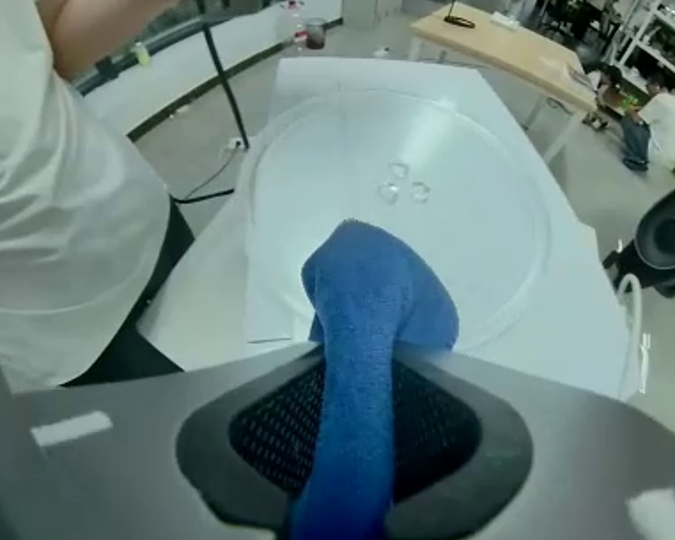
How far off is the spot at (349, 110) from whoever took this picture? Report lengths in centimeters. 23.3 cm.
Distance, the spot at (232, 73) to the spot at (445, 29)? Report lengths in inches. 65.6 in.
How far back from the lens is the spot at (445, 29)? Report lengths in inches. 35.0 in.
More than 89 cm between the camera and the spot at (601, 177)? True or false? True.
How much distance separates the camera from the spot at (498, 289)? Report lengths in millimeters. 171 mm.
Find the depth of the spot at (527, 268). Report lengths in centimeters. 17.3 cm.
